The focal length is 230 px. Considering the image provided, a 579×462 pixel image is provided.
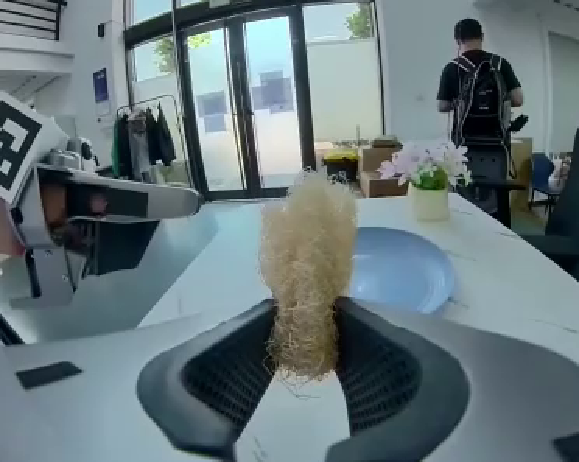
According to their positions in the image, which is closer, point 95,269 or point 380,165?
point 95,269

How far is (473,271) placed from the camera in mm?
342

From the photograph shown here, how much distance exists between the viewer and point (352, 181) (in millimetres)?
2504

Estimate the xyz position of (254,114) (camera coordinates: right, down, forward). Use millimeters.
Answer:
(-461, -1442, 2689)

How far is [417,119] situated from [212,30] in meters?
2.777

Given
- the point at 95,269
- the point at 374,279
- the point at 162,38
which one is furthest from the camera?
the point at 162,38

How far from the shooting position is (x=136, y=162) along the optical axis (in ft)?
8.770

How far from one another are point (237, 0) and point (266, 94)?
1.291m

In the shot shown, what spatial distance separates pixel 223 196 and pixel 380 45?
2825mm

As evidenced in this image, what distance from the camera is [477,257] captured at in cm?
37.0

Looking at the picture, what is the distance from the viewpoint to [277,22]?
6.994 feet

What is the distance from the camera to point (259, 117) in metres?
2.700

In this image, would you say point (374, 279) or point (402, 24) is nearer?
point (374, 279)

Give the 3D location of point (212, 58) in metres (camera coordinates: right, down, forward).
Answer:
(-1.036, -2.145, 2.426)

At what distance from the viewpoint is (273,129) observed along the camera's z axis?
2743 millimetres

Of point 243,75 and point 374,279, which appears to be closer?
point 374,279

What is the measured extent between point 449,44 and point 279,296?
3.087 meters

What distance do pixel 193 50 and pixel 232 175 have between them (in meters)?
1.773

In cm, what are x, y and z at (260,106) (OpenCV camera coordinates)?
(-38.0, -152.3, 263.4)

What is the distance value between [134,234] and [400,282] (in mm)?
364

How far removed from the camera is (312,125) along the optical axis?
2620 mm

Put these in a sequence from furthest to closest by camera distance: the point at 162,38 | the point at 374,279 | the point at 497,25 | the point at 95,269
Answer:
the point at 162,38
the point at 497,25
the point at 374,279
the point at 95,269

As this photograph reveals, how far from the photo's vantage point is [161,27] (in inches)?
88.22
